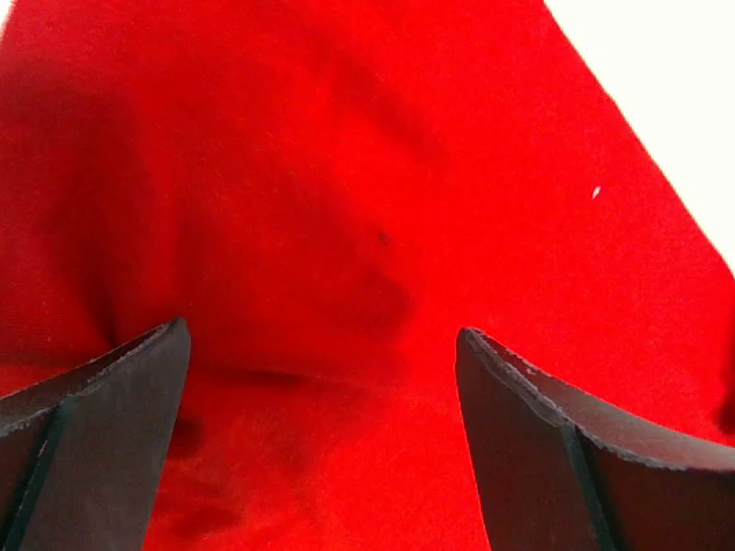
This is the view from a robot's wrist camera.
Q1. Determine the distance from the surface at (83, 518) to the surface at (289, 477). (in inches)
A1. 4.4

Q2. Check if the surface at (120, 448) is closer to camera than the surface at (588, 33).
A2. Yes

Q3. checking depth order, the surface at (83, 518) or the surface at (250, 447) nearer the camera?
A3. surface at (83, 518)

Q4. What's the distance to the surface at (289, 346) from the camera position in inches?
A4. 6.9

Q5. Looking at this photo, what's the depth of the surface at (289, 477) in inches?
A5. 7.7

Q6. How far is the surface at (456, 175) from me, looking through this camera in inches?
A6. 7.1

